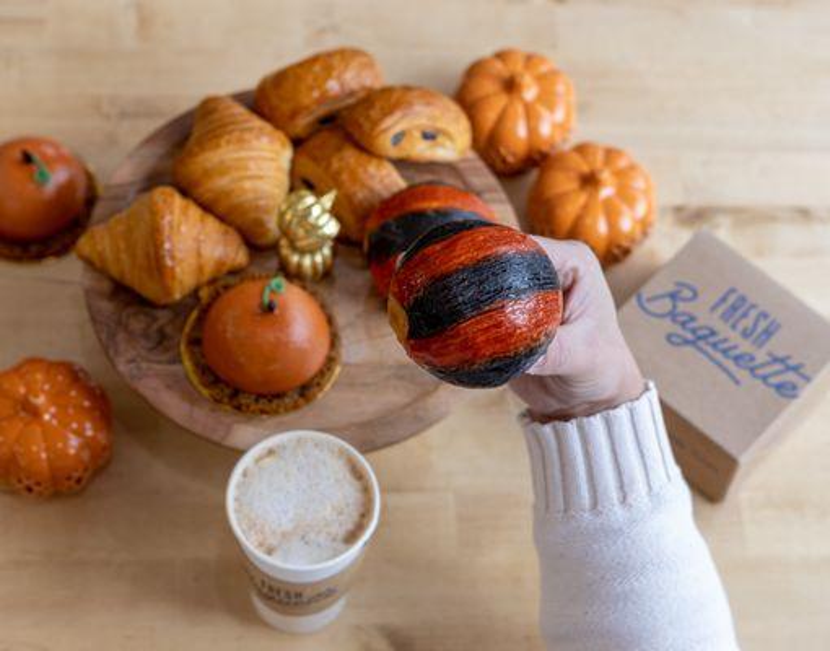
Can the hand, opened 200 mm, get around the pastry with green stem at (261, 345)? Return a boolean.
true
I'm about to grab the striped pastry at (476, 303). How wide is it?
83 mm
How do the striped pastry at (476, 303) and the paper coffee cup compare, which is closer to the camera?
the striped pastry
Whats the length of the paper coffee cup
118 mm
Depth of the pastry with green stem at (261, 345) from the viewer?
971 mm
